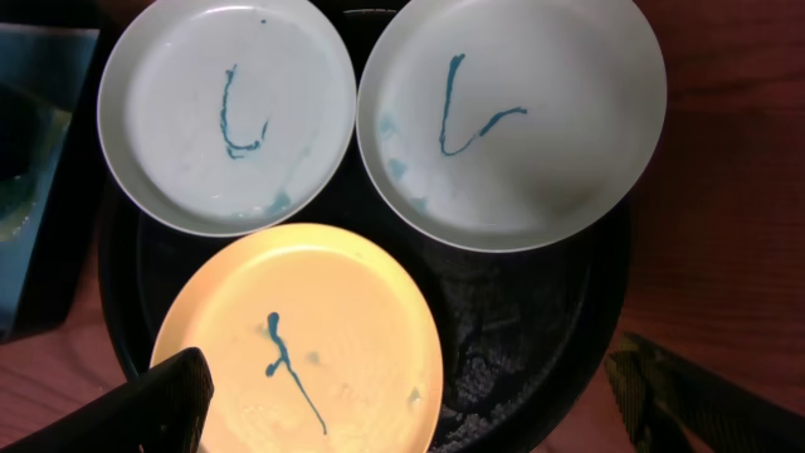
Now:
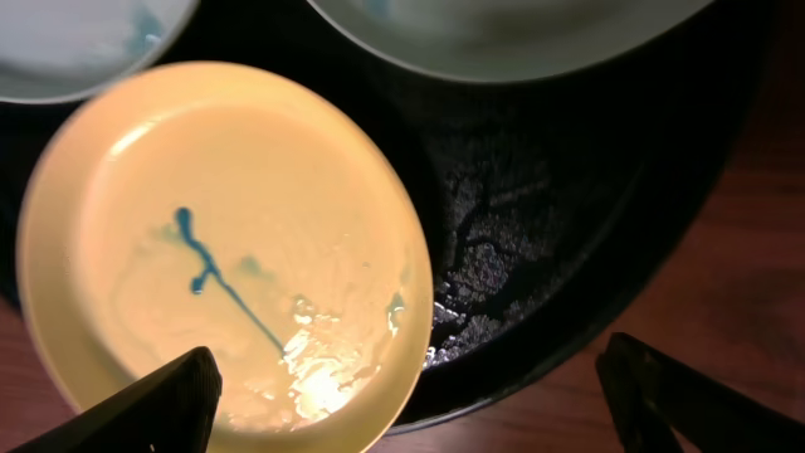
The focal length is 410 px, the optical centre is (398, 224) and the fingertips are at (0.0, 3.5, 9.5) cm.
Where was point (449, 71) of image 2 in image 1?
[459, 242]
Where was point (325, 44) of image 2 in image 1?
[387, 221]
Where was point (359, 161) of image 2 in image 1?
[399, 293]
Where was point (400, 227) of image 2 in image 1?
[423, 338]
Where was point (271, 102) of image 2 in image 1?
[349, 251]
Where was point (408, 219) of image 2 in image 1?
[429, 331]
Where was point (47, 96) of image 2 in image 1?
[213, 232]
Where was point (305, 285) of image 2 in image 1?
[350, 377]
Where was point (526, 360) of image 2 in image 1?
[507, 449]
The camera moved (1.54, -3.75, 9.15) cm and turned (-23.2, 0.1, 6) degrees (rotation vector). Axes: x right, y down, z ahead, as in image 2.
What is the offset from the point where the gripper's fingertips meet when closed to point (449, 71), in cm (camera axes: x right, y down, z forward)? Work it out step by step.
Same point in image 1: (459, 242)
Lens distortion: small
Corrected for the turn = (459, 242) rotated by (23.2, -0.1, -6) degrees = (455, 62)
Shift in y = 62 − 71 = -9 px, too small to triangulate
Depth ≈ 14.2 cm
Right of the camera = (x − centre x) × depth ÷ focal length = (449 − 398) × 14.2 ÷ 410 = 1.8 cm
Down from the camera = (y − centre y) × depth ÷ focal length = (71 − 224) × 14.2 ÷ 410 = -5.3 cm
Offset = (right, down, depth) − fingertips = (1.8, -5.3, 14.2) − (0.0, 3.5, 9.5) = (1.8, -8.8, 4.7) cm
Between the fingers? no
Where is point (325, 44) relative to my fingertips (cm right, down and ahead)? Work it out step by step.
Same point in image 1: (387, 221)
Lens distortion: small
Corrected for the turn = (387, 221) rotated by (23.2, -0.1, -6) degrees = (376, 46)
Shift in x = 376 − 325 = 51 px
Pixels from centre = 376 − 398 = -22 px
Depth = (focal length × move right − pixels from centre × move ahead) ÷ shift = (410 × 1.54 − (-22) × 9.15) ÷ 51 = (631.4 − (-201.3)) ÷ 51 = 832.7 ÷ 51 = 16.3 cm
Right of the camera = (x − centre x) × depth ÷ focal length = (325 − 398) × 16.3 ÷ 410 = -2.9 cm
Down from the camera = (y − centre y) × depth ÷ focal length = (44 − 224) × 16.3 ÷ 410 = -7.2 cm
Offset = (right, down, depth) − fingertips = (-2.9, -7.2, 16.3) − (0.0, 3.5, 9.5) = (-2.9, -10.7, 6.8) cm
Between the fingers? no
